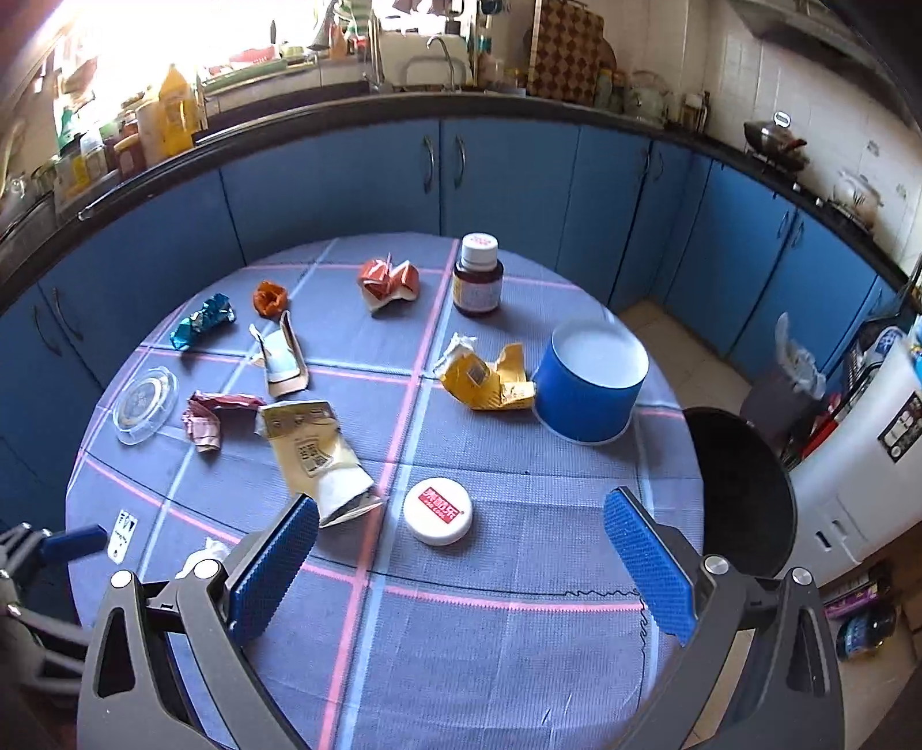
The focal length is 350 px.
1. the white jar lid at [437, 506] how wide
In inches, please.
approximately 1.5 inches
2. Which has the lower depth value, the white jar lid at [437, 506] or the black bin?
the white jar lid
